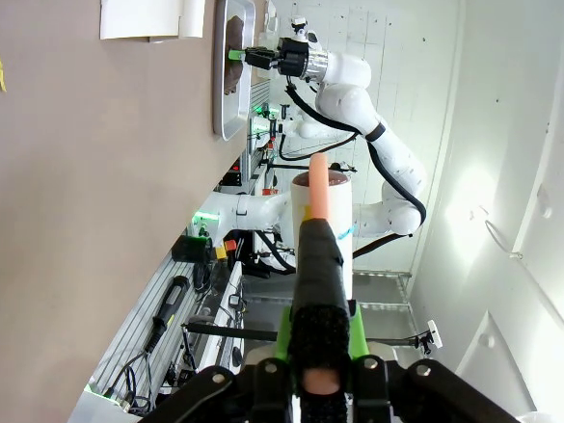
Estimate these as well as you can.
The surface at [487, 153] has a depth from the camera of 266.8 cm.
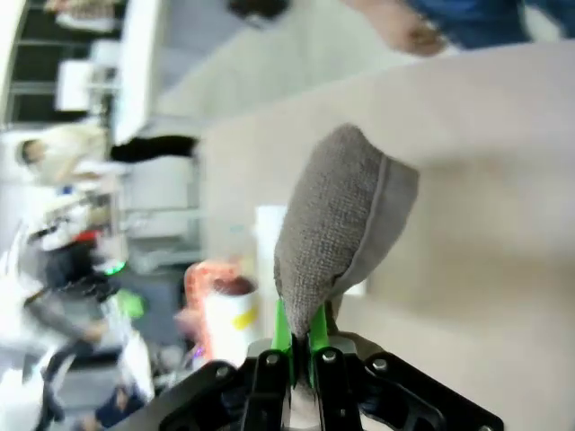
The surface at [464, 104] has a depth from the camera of 26.9 cm.
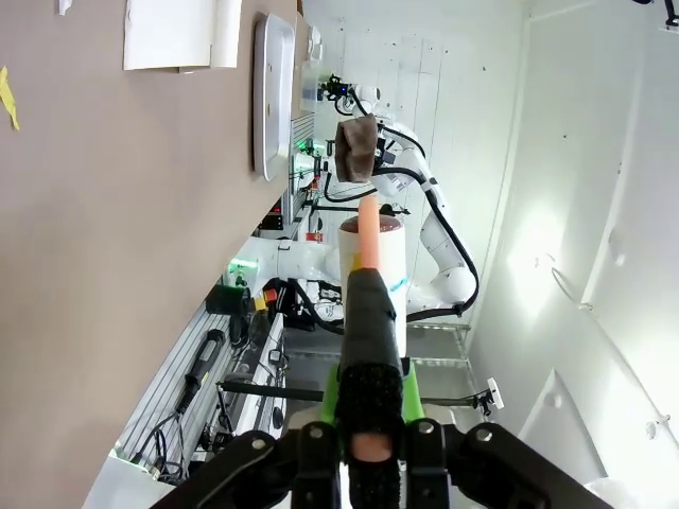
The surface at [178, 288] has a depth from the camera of 47.3 cm.
